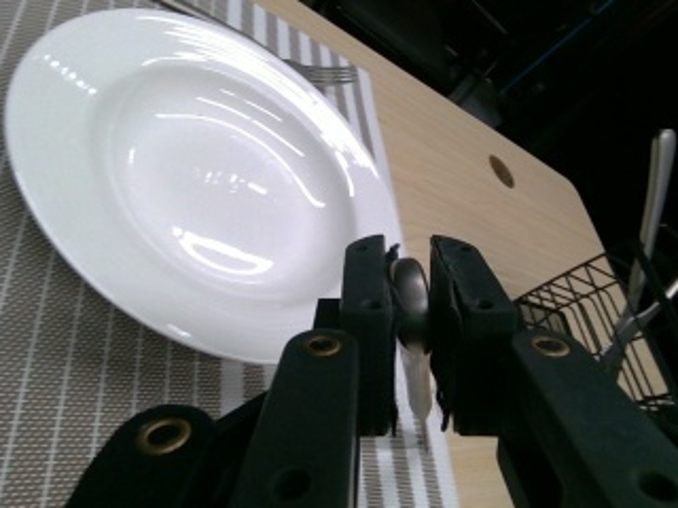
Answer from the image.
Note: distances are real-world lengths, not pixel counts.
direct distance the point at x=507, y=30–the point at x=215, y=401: 2.066 m.
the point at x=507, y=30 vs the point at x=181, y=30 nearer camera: The point at x=181, y=30.
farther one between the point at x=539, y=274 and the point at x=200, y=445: The point at x=539, y=274.
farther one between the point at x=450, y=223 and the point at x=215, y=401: The point at x=450, y=223.
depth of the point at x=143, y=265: 0.196 m.
